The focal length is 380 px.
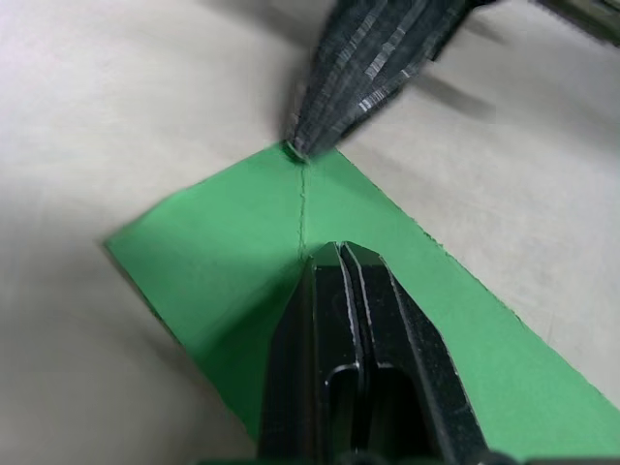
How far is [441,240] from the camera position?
0.374ft

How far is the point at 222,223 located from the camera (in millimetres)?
99

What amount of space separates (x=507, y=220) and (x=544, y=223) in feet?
0.045

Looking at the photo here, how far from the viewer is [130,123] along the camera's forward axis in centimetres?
11.4

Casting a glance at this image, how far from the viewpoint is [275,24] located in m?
0.144

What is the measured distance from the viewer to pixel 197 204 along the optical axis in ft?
0.331

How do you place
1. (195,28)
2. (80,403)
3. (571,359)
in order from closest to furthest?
(80,403)
(571,359)
(195,28)

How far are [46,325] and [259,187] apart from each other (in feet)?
0.199

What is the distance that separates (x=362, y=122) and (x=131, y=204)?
7.0cm

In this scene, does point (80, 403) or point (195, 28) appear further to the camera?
point (195, 28)

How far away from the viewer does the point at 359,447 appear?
62mm

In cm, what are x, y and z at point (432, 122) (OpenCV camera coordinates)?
(4.4, -3.9, 13.7)

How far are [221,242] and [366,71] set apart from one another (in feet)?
0.200

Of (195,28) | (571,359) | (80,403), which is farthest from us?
(195,28)

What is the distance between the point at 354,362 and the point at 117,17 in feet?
0.473

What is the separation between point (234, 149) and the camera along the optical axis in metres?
0.117

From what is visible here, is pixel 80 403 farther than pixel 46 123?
No

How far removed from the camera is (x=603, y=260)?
0.120 m

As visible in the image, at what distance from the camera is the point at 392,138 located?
0.130 m

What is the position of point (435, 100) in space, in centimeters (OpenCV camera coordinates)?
(4.7, -4.9, 14.3)

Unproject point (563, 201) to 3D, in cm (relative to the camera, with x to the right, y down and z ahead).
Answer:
(8.8, -1.1, 13.1)

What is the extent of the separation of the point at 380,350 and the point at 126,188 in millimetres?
81

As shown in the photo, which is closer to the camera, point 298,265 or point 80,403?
point 80,403
